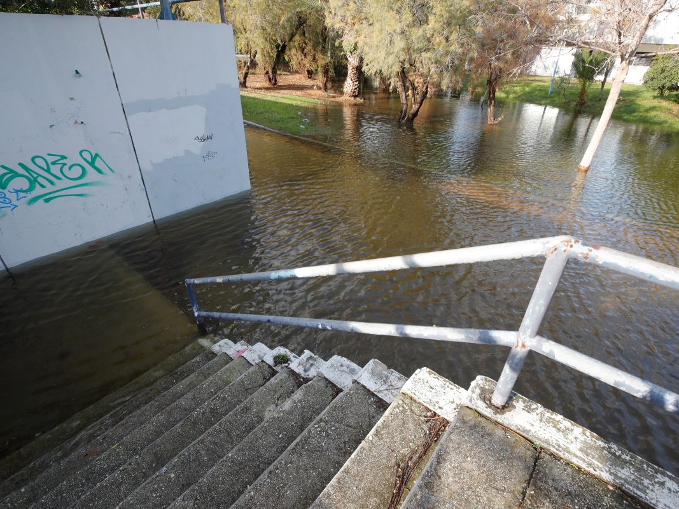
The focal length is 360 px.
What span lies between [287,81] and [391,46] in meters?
19.6

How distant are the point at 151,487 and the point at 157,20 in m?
7.68

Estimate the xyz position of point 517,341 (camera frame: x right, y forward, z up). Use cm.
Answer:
(77, 152, -38)

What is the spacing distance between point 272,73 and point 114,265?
25.7 metres

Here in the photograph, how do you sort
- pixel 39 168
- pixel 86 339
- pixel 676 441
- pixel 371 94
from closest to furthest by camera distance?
pixel 676 441 → pixel 86 339 → pixel 39 168 → pixel 371 94

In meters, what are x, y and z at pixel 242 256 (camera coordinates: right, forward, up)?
(-1.87, 6.95, -0.04)

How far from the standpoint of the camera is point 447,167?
12231 mm

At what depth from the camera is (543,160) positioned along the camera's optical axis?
1305 cm

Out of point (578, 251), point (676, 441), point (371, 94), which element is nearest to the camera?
point (578, 251)

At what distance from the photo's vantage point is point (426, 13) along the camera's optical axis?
554 inches

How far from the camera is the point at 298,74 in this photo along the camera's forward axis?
36826 millimetres

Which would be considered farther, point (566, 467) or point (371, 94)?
point (371, 94)

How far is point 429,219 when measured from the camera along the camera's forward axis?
8.51 metres

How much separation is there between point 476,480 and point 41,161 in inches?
306

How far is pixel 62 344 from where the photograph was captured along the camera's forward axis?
191 inches

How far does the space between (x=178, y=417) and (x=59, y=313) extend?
12.0 feet

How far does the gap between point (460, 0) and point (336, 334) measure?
14050 millimetres

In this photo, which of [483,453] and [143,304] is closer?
[483,453]

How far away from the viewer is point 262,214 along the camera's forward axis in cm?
865

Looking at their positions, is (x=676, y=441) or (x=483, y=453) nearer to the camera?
(x=483, y=453)

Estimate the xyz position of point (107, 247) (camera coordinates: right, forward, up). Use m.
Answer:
(-4.60, 7.14, 0.14)

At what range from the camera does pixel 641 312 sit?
18.2ft

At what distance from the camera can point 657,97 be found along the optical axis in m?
24.0
